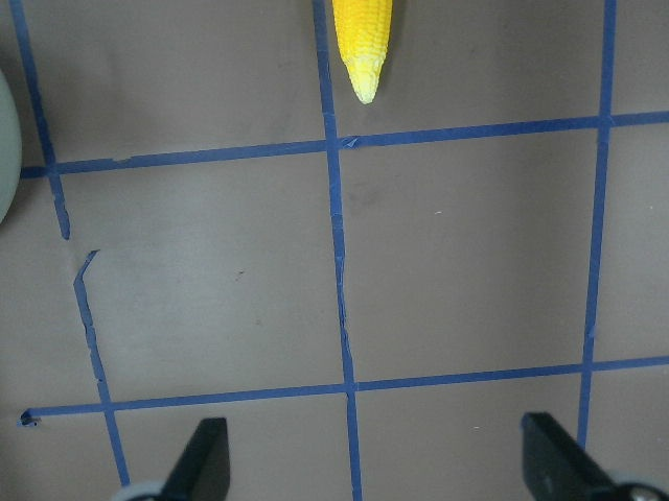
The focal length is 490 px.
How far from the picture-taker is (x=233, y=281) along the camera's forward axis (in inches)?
17.92

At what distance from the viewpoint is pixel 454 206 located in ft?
1.439

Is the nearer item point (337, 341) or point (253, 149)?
point (253, 149)

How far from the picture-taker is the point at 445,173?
43.0cm

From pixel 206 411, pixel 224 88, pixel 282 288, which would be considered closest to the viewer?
pixel 224 88

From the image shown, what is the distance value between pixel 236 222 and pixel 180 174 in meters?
0.064

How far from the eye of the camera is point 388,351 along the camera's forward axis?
0.477 m

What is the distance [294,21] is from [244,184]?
0.141 meters

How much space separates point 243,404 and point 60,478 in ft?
0.712

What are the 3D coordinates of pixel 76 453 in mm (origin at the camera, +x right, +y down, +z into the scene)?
(-270, 210, 503)

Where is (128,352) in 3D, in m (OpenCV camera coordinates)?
(-0.203, 0.098, 0.473)

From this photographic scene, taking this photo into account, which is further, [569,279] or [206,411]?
[206,411]

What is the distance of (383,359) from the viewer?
0.479 metres

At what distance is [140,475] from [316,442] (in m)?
0.190

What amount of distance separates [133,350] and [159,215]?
139 millimetres

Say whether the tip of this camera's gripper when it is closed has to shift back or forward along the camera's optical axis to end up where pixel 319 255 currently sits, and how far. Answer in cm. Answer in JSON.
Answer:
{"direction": "forward", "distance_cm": 28.9}

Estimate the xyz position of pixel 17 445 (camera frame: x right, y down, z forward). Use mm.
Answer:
(-330, 200, 499)

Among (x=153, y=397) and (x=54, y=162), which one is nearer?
(x=54, y=162)

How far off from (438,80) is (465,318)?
221mm

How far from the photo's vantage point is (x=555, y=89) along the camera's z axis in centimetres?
41.2

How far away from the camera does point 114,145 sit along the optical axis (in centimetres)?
41.9

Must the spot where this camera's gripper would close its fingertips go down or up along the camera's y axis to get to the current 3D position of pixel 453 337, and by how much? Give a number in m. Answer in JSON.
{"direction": "down", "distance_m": 0.026}

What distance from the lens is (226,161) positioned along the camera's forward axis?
0.424m

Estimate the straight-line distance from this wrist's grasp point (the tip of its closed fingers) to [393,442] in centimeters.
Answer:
37.6

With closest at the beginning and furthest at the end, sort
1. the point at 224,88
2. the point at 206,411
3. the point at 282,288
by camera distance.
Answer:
the point at 224,88 < the point at 282,288 < the point at 206,411

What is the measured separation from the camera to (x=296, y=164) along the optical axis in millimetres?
426

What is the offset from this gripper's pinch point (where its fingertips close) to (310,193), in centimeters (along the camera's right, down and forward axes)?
(-3.4, -11.0, 27.3)
